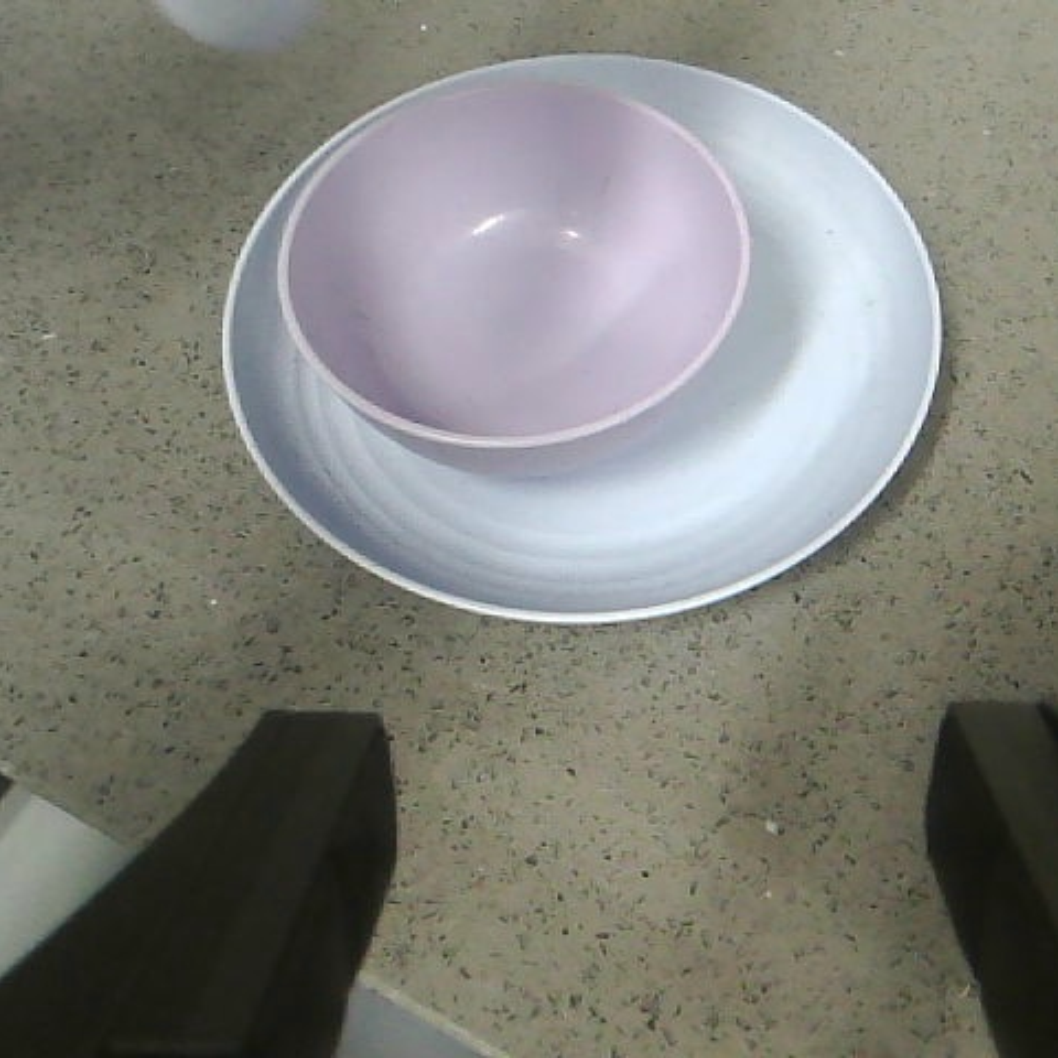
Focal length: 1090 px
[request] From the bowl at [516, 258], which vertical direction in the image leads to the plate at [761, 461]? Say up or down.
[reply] down
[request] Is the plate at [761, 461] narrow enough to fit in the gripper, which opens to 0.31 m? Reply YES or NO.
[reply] YES
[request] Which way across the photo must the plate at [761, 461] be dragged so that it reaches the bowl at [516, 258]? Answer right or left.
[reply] left
